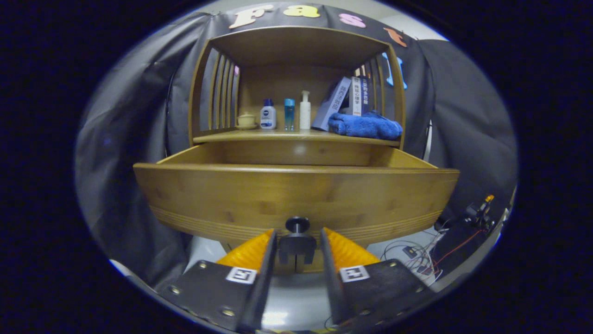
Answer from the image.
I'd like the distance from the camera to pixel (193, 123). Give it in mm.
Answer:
301
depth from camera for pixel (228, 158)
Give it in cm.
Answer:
45
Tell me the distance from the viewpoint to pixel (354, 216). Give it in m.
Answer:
0.16
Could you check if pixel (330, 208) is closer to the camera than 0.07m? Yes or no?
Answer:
no
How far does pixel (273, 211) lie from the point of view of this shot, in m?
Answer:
0.15
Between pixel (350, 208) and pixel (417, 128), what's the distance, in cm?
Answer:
95
